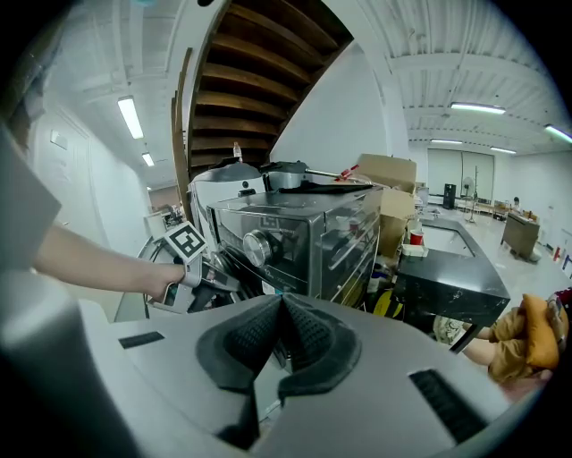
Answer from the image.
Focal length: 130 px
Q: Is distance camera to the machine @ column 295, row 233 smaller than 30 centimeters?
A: yep
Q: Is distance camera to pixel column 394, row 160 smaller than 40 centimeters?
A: nope
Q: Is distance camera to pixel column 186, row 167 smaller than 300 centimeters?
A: yep
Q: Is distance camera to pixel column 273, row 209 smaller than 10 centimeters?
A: nope
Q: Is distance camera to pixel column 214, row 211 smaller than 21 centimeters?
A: nope
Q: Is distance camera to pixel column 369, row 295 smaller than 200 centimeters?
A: yep
